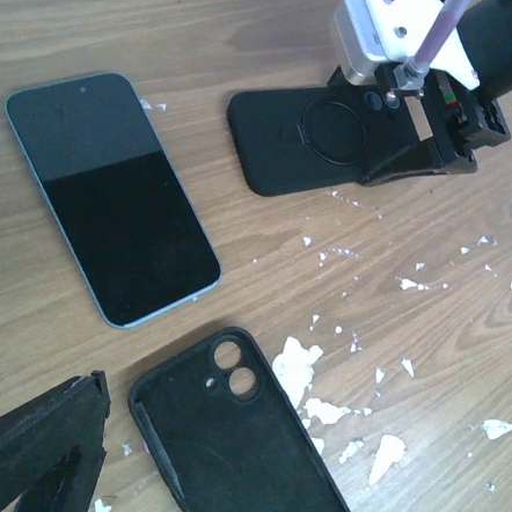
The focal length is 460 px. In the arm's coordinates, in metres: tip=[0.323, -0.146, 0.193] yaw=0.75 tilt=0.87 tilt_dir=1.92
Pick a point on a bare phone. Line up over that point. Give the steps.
Bare phone: at (112, 213)
Where the gripper would land: (182, 401)
Error right in the image ≈ -0.047 m
Error up in the image ≈ 0.101 m
Image right, in the arm's axes = (cos(yaw), sin(yaw)) = (cos(0.75), sin(0.75)) = (0.732, 0.682)
Image up, in the arm's axes = (-sin(yaw), cos(yaw)) = (-0.682, 0.732)
Move = error right × image right + error up × image up = -0.047 × (0.732, 0.682) + 0.101 × (-0.682, 0.732) = (-0.103, 0.042) m
Goal = tip + move = (0.323, -0.146) + (-0.103, 0.042) = (0.220, -0.104) m
Length of the move = √((-0.103)² + 0.042²) = 0.111 m
Lined up to begin with (within 0.02 m)? 0.111 ≥ 0.02, so no
